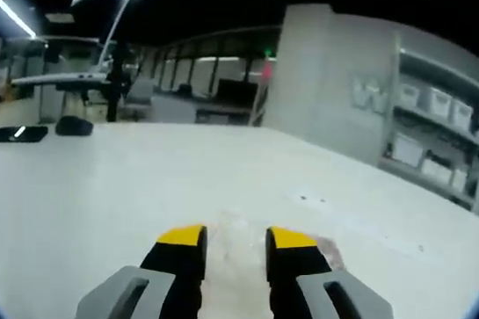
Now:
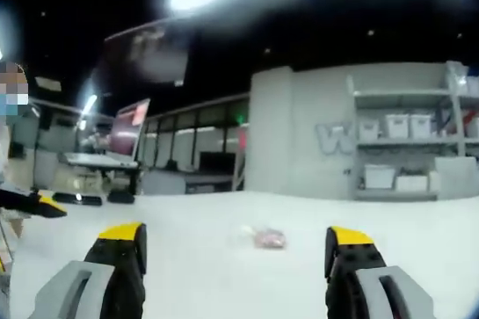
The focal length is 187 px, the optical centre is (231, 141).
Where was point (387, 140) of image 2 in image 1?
[426, 114]
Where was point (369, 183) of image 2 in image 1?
[397, 153]
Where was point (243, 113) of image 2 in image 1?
[271, 47]
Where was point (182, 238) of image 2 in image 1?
[103, 227]
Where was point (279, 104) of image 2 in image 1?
[314, 41]
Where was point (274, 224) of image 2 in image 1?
[310, 202]
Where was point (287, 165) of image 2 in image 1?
[313, 109]
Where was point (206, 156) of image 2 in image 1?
[225, 84]
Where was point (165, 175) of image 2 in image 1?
[176, 100]
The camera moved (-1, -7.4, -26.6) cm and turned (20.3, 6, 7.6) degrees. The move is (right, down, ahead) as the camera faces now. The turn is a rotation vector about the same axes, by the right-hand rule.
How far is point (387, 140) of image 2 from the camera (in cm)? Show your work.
Same point in image 1: (426, 114)
Lens distortion: too large to triangulate
Depth ≈ 145.9 cm
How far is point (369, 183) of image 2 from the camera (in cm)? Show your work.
Same point in image 1: (397, 153)
Lens distortion: too large to triangulate
Depth ≈ 174.1 cm
